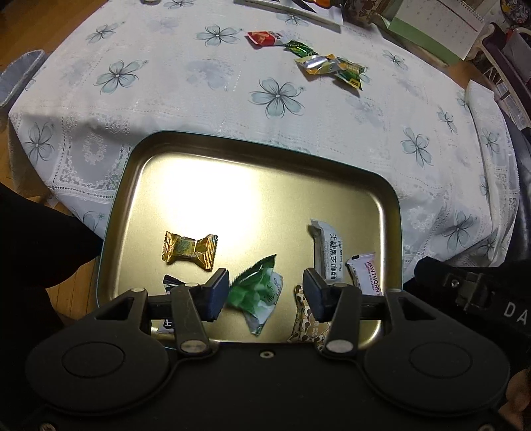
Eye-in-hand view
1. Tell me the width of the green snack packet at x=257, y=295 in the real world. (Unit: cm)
Approx. 4.6 cm.
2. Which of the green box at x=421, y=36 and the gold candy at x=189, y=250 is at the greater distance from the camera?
The green box.
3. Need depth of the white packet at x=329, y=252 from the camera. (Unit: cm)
Approx. 24.3 cm.
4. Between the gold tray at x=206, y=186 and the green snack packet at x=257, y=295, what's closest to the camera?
The green snack packet.
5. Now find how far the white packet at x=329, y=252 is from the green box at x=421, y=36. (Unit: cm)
Approx. 63.6 cm.
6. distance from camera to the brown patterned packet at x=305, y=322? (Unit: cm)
Approx. 22.1 cm.
